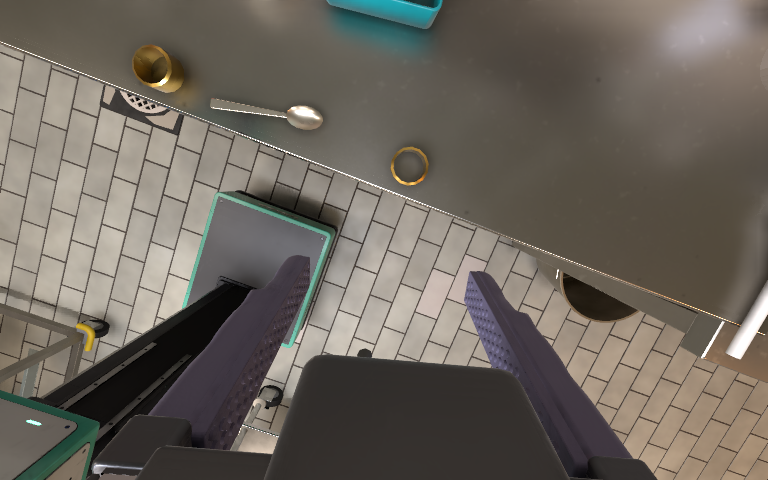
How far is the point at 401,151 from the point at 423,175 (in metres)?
0.037

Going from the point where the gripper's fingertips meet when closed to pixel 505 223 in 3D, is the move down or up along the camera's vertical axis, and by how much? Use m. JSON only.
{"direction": "up", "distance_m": 0.040}

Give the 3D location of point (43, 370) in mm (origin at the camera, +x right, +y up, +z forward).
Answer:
(-1464, -561, 1442)

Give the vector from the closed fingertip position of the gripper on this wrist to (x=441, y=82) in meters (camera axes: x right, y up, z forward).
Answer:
(0.066, 0.205, 0.228)

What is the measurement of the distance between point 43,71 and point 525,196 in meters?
1.744

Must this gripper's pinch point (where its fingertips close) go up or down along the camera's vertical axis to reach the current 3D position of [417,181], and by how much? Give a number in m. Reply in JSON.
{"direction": "up", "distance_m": 0.087}

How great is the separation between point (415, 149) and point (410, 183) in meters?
0.039

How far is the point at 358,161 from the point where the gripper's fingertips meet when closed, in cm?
27.2

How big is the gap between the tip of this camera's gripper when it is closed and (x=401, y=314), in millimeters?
1264

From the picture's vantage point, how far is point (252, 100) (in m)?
0.400

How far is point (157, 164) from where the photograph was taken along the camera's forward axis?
4.248ft

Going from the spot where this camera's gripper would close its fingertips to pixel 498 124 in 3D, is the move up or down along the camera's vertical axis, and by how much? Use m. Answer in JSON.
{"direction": "up", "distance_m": 0.158}

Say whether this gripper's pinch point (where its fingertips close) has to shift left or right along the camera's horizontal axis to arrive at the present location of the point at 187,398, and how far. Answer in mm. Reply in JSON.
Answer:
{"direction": "left", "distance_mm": 47}

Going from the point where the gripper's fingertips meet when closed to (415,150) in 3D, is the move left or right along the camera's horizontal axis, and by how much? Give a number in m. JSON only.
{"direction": "right", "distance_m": 0.034}

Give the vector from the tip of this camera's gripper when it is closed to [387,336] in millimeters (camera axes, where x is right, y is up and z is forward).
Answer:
(12, -387, 1244)

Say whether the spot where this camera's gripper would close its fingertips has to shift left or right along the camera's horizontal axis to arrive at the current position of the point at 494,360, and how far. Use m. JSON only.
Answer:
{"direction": "right", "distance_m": 0.037}

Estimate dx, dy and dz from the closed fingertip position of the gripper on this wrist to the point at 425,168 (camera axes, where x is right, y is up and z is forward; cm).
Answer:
(4.6, 10.2, 22.0)

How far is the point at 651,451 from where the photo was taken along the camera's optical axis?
1.503 m

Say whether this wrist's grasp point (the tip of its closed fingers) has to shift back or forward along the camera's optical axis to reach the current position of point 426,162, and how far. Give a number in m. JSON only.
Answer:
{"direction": "forward", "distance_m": 0.217}

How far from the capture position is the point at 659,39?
388mm
